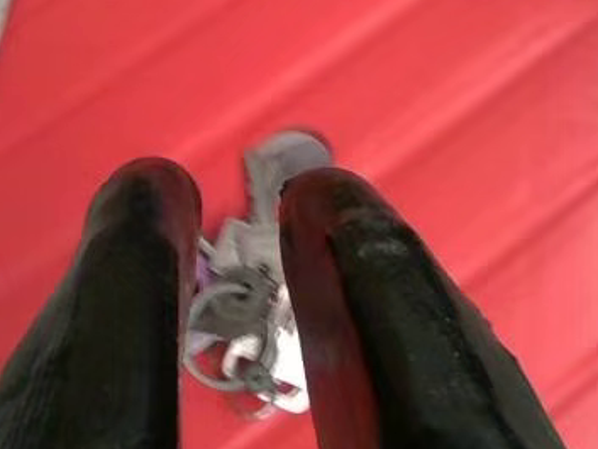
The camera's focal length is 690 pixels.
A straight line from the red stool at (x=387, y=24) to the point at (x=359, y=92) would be 3 centimetres long.
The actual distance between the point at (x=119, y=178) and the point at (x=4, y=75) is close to 21 centimetres.
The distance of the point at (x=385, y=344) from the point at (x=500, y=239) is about 20 centimetres.
